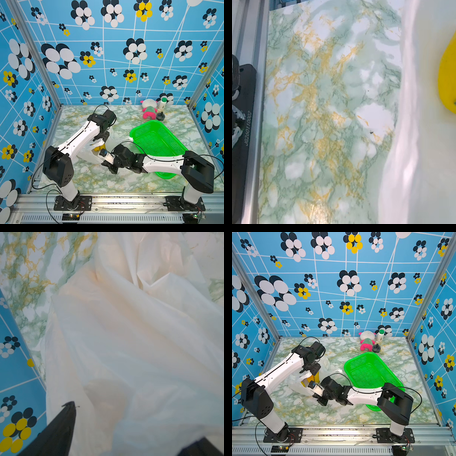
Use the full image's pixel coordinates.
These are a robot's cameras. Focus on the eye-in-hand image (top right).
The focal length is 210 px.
The picture puts the point at (303, 63) at a depth of twelve inches.
Of the point at (309, 128) and the point at (382, 16), the one sitting further away is the point at (382, 16).
The picture puts the point at (252, 99) at a depth of twelve inches.
